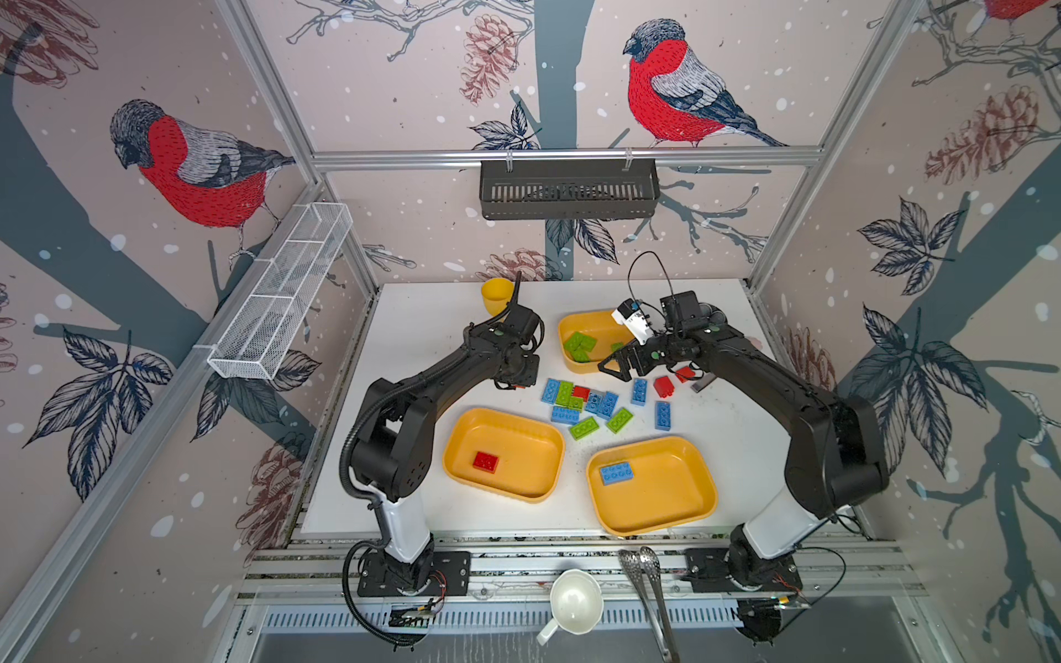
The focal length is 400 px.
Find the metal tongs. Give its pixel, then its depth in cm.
(643, 566), 70.4 cm
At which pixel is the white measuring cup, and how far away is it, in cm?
(577, 601), 70.8 cm
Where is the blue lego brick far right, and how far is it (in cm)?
(662, 408), 95.6 cm
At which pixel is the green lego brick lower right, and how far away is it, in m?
(621, 417), 0.950 m
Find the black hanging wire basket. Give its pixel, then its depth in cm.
(519, 190), 110.3 cm
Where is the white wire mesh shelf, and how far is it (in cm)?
(251, 345), 71.2 cm
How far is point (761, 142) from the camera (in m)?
0.965
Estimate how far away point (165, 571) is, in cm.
59.3
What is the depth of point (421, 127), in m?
0.938
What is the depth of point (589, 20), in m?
0.792
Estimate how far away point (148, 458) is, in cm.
53.7
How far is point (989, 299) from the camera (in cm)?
59.5
